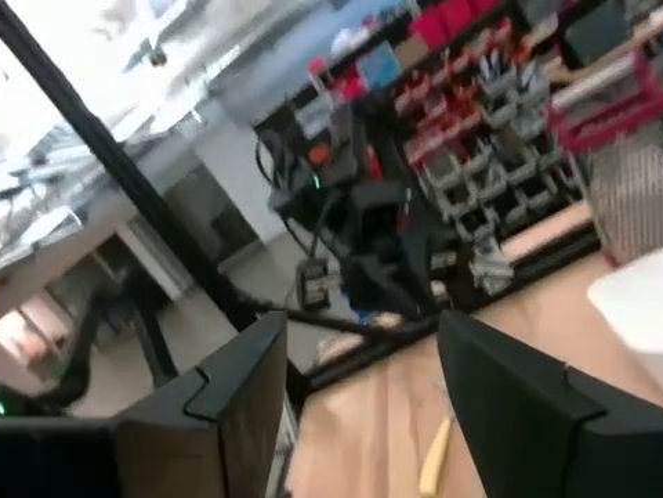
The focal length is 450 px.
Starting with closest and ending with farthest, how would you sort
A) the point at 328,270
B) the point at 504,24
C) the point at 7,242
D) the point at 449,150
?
the point at 328,270 < the point at 504,24 < the point at 449,150 < the point at 7,242

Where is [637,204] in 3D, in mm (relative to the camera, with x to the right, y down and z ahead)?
(386, -57, 569)

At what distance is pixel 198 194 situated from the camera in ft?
16.672

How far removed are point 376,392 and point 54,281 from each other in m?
5.208

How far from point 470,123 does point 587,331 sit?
72.75 inches

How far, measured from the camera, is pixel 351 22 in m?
4.560

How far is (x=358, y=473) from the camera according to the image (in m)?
0.607

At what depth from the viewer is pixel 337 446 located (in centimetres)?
68.4

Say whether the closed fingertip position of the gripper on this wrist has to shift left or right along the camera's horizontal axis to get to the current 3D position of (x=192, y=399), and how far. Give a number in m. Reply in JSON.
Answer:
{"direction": "left", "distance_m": 0.027}

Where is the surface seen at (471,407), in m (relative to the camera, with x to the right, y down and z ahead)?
(0.028, 0.031, 0.088)

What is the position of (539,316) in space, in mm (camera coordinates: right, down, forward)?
(304, 98, 657)

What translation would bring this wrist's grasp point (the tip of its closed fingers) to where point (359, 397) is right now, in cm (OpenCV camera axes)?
(4.0, 23.4, 65.0)

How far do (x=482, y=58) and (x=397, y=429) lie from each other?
1959 mm

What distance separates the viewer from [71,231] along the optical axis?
15.777 ft

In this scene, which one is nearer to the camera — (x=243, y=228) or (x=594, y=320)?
(x=594, y=320)

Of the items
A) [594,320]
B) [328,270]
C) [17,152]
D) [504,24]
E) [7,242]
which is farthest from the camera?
[7,242]

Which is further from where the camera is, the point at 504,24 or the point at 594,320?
the point at 504,24

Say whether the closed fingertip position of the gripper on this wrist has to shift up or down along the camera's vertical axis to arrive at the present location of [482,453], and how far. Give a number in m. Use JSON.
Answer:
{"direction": "down", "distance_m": 0.019}

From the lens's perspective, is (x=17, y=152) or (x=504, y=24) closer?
(x=504, y=24)

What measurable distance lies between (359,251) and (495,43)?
1.997 meters

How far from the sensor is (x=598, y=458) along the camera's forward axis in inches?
2.14

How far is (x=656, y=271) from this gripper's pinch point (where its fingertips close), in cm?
48.8

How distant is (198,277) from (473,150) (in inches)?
73.16

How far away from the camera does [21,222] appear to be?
4580mm

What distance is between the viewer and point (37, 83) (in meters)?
0.700

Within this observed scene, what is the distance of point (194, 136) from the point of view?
4.925 meters

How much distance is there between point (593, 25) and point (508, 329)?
1.967 metres
